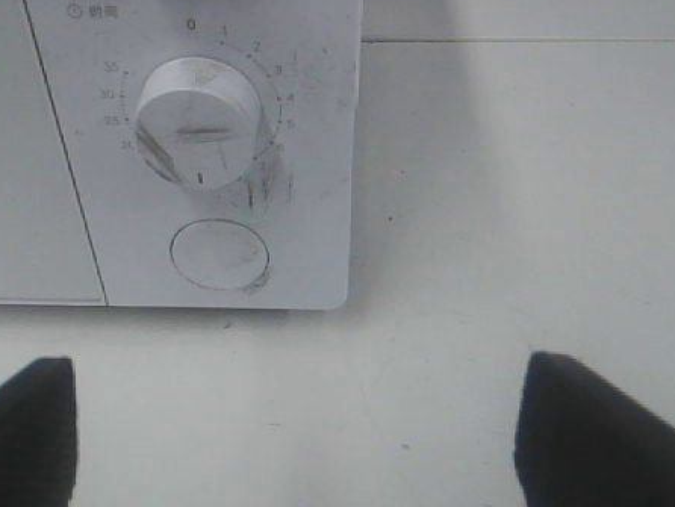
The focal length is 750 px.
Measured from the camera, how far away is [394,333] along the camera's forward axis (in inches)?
12.13

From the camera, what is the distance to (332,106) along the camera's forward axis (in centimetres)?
22.8

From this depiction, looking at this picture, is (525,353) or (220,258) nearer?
(220,258)

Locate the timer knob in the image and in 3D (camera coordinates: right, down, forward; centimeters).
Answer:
(200, 123), at (-3.9, -3.7, 21.2)

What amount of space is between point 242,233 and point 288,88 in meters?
0.062

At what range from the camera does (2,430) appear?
0.091 meters

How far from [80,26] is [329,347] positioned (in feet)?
0.505

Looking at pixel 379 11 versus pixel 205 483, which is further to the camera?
pixel 379 11

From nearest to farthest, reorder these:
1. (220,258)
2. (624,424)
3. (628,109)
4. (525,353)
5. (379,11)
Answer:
(624,424) < (220,258) < (525,353) < (628,109) < (379,11)

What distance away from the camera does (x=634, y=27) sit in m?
0.506

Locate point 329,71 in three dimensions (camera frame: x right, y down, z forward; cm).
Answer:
(-0.2, -5.3, 22.0)

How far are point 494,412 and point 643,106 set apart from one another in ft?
0.787

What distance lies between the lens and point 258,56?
216 millimetres

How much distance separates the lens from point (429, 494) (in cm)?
25.8

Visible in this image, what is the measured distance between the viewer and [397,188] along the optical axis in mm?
378

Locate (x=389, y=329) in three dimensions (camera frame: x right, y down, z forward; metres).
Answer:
(0.021, 0.031, 0.310)

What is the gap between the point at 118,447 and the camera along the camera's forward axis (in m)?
0.267

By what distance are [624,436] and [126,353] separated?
0.236 metres
